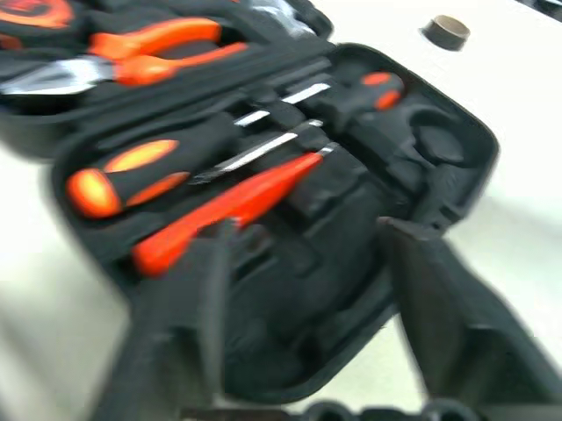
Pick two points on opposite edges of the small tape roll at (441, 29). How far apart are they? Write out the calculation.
Actual size ≈ 4.3 cm
Edge pixels: (430, 22), (464, 43)
Apparent size = √((464 − 430)² + (43 − 22)²) = 40 px
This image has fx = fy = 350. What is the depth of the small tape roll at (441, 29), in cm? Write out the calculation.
Depth = focal length × actual size / apparent size = 350 × 4.3 / 40 = 37.6 cm
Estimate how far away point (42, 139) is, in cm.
14.1
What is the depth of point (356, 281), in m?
0.15
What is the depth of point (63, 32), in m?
0.17
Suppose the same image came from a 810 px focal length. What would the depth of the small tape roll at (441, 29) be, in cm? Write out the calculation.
Depth = focal length × actual size / apparent size = 810 × 4.3 / 40 = 87.1 cm
